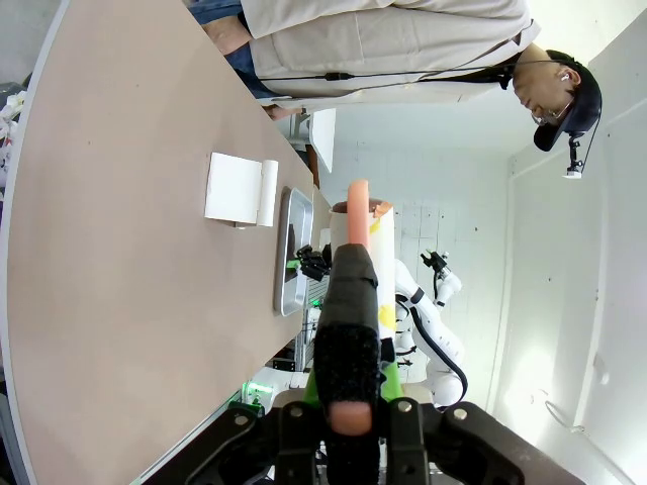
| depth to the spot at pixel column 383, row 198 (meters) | 3.9 |
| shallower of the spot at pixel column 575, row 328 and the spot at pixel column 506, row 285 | spot at pixel column 575, row 328 |
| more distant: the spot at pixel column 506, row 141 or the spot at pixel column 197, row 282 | spot at pixel column 506, row 141 |
